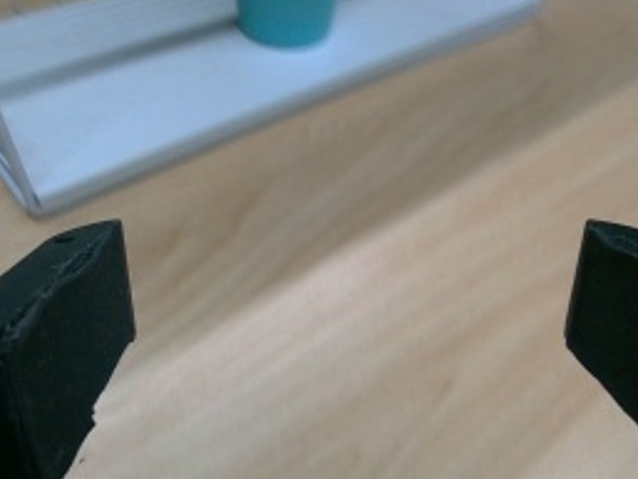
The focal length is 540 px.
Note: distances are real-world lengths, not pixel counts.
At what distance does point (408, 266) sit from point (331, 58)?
16.0cm

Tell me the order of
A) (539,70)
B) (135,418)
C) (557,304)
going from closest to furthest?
1. (135,418)
2. (557,304)
3. (539,70)

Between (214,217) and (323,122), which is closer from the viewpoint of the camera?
(214,217)

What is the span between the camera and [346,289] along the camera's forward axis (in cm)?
23.8

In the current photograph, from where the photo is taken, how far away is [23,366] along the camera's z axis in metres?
0.065

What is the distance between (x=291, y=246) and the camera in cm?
25.0

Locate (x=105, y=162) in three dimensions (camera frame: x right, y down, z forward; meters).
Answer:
(-0.101, -0.036, 0.255)

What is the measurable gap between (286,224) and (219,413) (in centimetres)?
9.9

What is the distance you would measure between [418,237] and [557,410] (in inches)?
3.87

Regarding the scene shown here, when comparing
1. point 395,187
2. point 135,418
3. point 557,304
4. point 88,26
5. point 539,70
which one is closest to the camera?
point 135,418

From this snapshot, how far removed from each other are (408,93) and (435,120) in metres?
0.030

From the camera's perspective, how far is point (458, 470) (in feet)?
0.629

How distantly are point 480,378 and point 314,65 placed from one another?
21.3 centimetres

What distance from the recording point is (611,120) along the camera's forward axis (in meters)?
0.358

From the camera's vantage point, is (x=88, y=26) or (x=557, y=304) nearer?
(x=557, y=304)

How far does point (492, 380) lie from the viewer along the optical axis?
217 mm

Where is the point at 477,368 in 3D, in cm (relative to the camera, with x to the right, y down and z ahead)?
(6.5, 5.3, 22.0)

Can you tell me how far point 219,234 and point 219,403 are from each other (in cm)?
8.3

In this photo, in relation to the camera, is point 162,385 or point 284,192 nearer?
point 162,385

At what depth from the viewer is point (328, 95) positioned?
0.330m

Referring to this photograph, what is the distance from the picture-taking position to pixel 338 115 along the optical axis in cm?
32.3

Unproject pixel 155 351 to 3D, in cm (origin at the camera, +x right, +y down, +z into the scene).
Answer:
(-6.4, 4.3, 20.6)

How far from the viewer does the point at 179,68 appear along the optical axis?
1.035 feet
